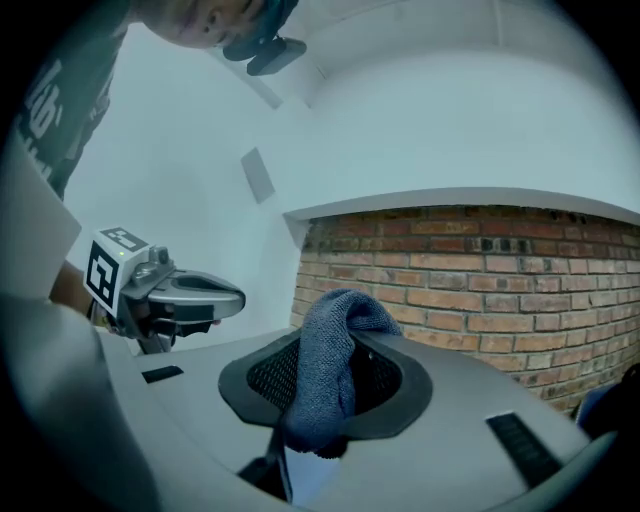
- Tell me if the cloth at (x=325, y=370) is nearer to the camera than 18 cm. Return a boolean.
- true
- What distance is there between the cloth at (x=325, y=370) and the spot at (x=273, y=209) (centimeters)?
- 67.0 cm
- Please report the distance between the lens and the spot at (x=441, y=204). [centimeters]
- 39.6 cm
